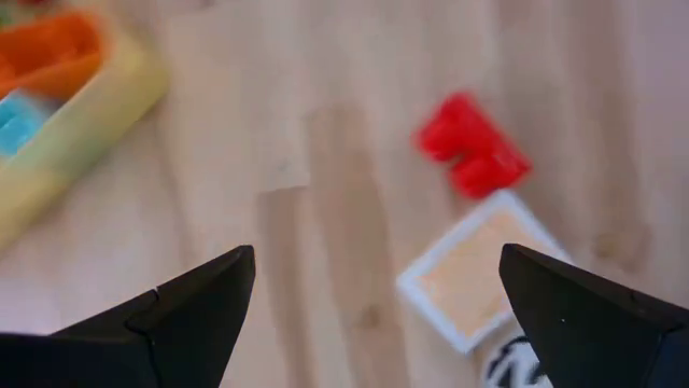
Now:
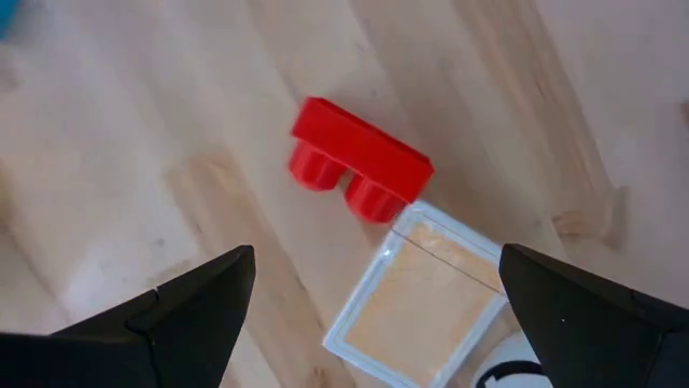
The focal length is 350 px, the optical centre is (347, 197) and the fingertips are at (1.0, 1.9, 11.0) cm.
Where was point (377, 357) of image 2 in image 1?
[434, 302]
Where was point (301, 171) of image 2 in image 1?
[427, 141]
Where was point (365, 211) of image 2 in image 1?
[466, 184]
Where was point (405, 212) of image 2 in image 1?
[493, 197]
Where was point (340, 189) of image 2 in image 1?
[450, 163]
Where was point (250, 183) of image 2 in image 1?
[372, 141]
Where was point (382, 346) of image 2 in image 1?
[441, 295]
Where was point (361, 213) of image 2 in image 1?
[462, 185]
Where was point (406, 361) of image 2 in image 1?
[455, 313]
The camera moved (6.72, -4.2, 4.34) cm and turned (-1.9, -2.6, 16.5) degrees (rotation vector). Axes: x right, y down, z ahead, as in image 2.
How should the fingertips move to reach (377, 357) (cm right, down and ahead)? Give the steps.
In image 1: (434, 302)
Lens distortion: small
Corrected for the turn = (434, 302) rotated by (1.9, 2.6, -16.5) degrees = (475, 260)
Parallax in x = 475 - 377 = 98 px
Pixels from centre = 475 - 347 = 128 px
Depth = (focal length · move right - pixels from centre · move ahead) / parallax = (350 · 6.72 - 128 · 4.34) / 98 = (2352 - 555.52) / 98 = 1796.48 / 98 = 18.3 cm
Right of the camera = (x - centre x) · depth / focal length = (377 - 347) · 18.3 / 350 = 1.6 cm
Down from the camera = (y - centre y) · depth / focal length = (357 - 197) · 18.3 / 350 = 8.4 cm
From the fingertips = (right, down, depth) - fingertips = (1.6, 8.4, 18.3) - (1.0, 1.9, 11.0) = (0.6, 6.5, 7.3) cm
Between the fingers? no
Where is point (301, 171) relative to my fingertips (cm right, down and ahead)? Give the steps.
In image 1: (427, 141)
Lens distortion: small
Corrected for the turn = (427, 141) rotated by (1.9, 2.6, -16.5) degrees = (423, 105)
Parallax in x = 423 - 301 = 122 px
Pixels from centre = 423 - 347 = 76 px
Depth = (focal length · move right - pixels from centre · move ahead) / parallax = (350 · 6.72 - 76 · 4.34) / 122 = (2352 - 329.84) / 122 = 2022.16 / 122 = 16.6 cm
Right of the camera = (x - centre x) · depth / focal length = (301 - 347) · 16.6 / 350 = -2.2 cm
Down from the camera = (y - centre y) · depth / focal length = (171 - 197) · 16.6 / 350 = -1.2 cm
From the fingertips = (right, down, depth) - fingertips = (-2.2, -1.2, 16.6) - (1.0, 1.9, 11.0) = (-3.2, -3.1, 5.6) cm
Between the fingers? no
